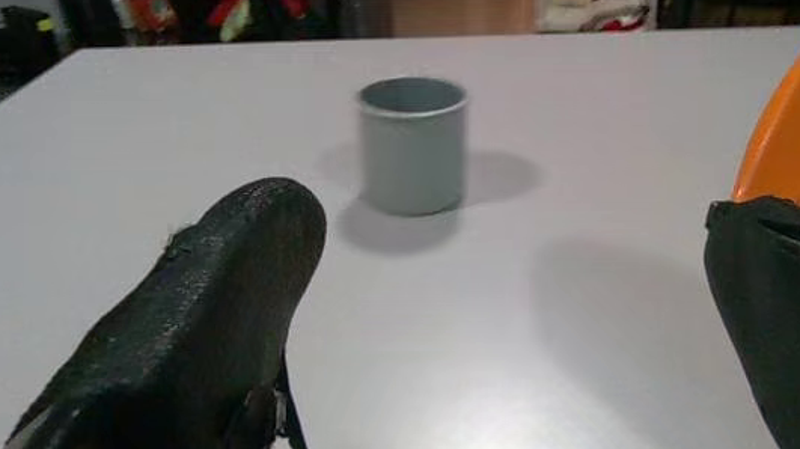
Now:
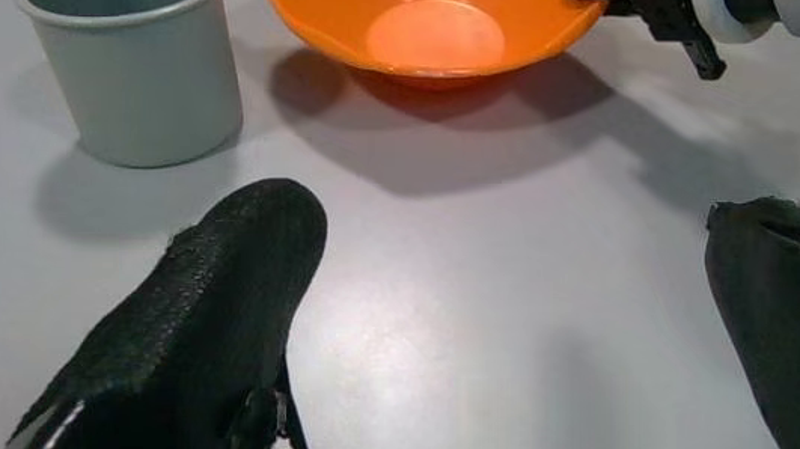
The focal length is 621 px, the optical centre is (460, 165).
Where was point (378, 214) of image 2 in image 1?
[561, 265]
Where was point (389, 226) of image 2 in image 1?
[568, 274]
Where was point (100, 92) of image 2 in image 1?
[386, 159]
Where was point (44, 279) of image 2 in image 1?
[339, 273]
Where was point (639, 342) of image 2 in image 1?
hidden
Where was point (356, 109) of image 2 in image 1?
[546, 196]
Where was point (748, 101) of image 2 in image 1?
out of view
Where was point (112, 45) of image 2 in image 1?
[402, 129]
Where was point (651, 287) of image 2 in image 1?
hidden
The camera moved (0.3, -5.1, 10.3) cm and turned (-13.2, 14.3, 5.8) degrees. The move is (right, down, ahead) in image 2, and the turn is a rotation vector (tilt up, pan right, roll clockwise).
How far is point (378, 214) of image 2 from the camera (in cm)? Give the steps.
Match in image 1: (561, 265)
Lens distortion: small
Without the rotation = (561, 265) rotated by (13.2, -14.3, -5.8) degrees = (407, 118)
Shift in y = 118 - 214 = -96 px
Pixels from centre = 118 - 165 = -47 px
Depth = (focal length * move down - pixels from centre * move ahead) / shift = (621 * (-5.1) - (-47) * 10.3) / (-96) = (-3167.1 - (-484.1)) / (-96) = -2683 / (-96) = 27.9 cm
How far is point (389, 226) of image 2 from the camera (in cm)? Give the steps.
Match in image 1: (568, 274)
Lens distortion: small
Without the rotation = (568, 274) rotated by (13.2, -14.3, -5.8) degrees = (414, 125)
Shift in y = 125 - 226 = -101 px
Pixels from centre = 125 - 165 = -40 px
Depth = (focal length * move down - pixels from centre * move ahead) / shift = (621 * (-5.1) - (-40) * 10.3) / (-101) = (-3167.1 - (-412)) / (-101) = -2755.1 / (-101) = 27.3 cm
